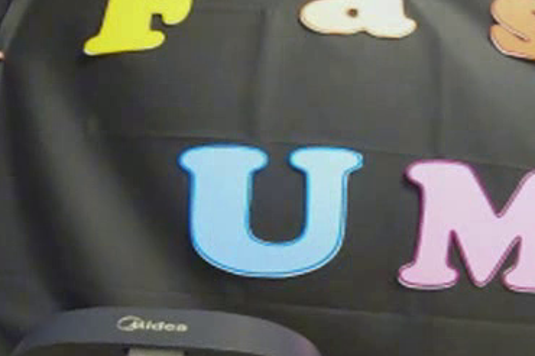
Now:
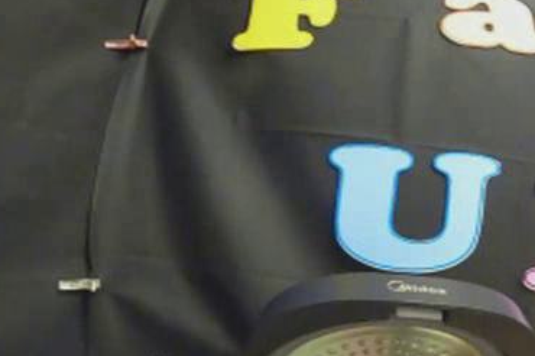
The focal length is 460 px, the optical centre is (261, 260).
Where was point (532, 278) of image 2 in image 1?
[408, 275]
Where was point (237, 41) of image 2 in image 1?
[89, 45]
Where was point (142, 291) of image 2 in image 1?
[10, 311]
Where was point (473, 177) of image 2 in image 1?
[333, 172]
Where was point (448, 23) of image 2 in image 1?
[309, 12]
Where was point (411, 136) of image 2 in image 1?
[266, 133]
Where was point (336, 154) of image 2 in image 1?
[186, 157]
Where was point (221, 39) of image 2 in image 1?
[74, 45]
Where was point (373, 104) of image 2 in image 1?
[226, 102]
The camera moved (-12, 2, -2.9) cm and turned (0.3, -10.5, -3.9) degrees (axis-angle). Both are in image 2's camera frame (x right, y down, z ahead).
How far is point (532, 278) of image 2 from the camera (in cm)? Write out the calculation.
In image 1: (408, 275)
Lens distortion: too large to triangulate
Estimated depth ≈ 77.9 cm
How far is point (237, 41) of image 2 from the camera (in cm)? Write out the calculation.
In image 1: (89, 45)
Lens distortion: too large to triangulate
Estimated depth ≈ 90.7 cm
